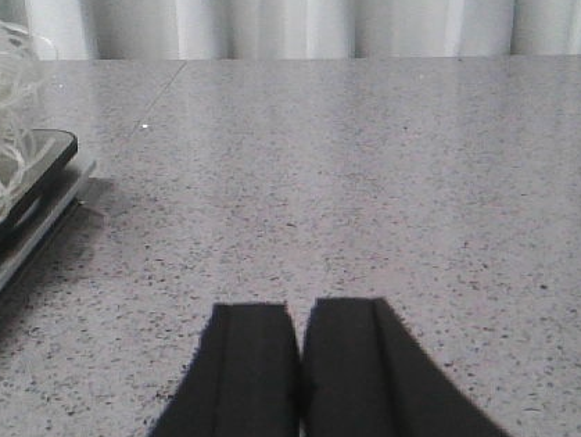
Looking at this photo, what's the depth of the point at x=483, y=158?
Estimated at 17.6 inches.
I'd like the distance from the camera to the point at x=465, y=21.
I'd estimate 26.6 inches.
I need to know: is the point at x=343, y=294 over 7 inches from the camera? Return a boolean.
true
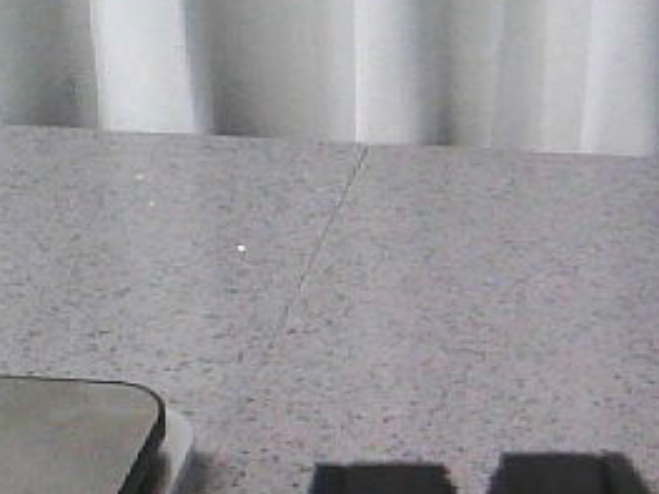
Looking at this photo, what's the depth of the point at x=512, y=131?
Estimated at 28.5 inches.
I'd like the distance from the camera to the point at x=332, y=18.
I'd estimate 28.1 inches.
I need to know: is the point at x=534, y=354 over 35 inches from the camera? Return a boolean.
false
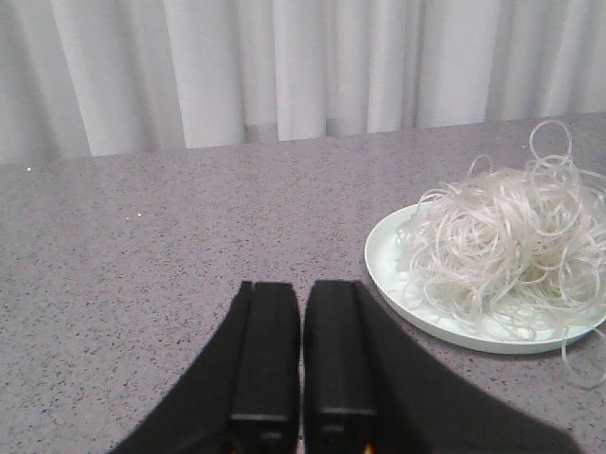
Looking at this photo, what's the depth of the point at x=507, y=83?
Estimated at 27.4 inches.
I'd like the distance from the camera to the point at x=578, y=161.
I'd estimate 22.0 inches.
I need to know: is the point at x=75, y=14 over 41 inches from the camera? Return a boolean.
false
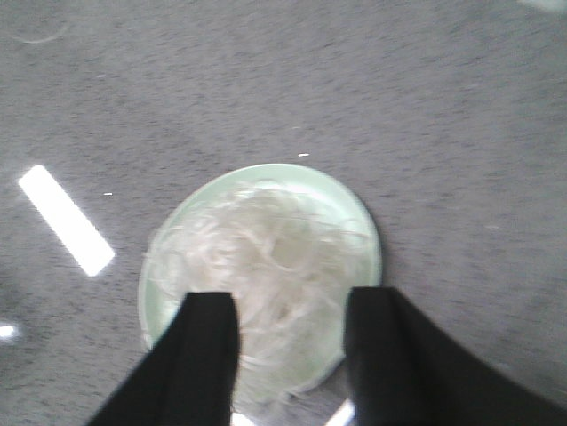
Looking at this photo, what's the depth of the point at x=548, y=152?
Estimated at 13.1 inches.
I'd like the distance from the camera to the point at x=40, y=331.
I'd estimate 14.8 inches.
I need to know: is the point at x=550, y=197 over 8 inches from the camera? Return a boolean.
true
